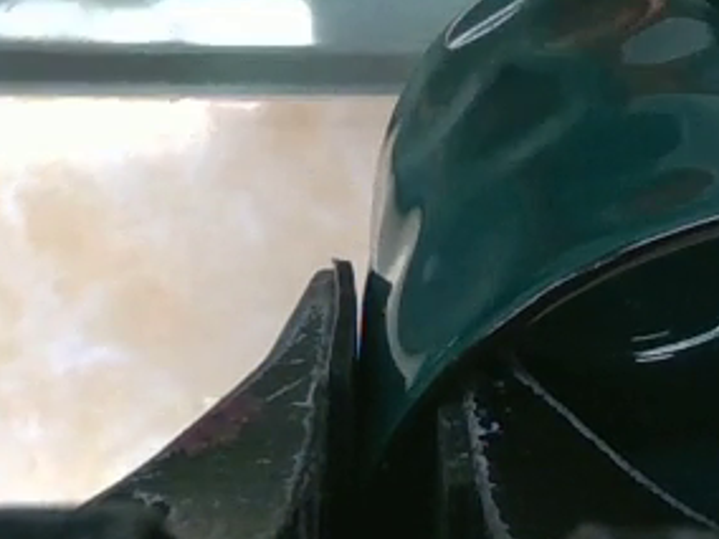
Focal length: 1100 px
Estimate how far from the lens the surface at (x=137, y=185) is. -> The surface at (x=137, y=185) sits about 11.1 inches away.
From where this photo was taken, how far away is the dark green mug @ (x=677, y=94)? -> 4.2 inches.
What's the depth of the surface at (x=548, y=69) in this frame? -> The depth is 4.8 inches.
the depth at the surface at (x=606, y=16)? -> It's roughly 4.9 inches from the lens.
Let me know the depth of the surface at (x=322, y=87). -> The surface at (x=322, y=87) sits about 10.9 inches away.
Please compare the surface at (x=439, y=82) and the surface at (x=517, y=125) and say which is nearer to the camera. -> The surface at (x=517, y=125) is nearer the lens.
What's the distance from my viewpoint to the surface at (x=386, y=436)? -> Close to 4.3 inches.
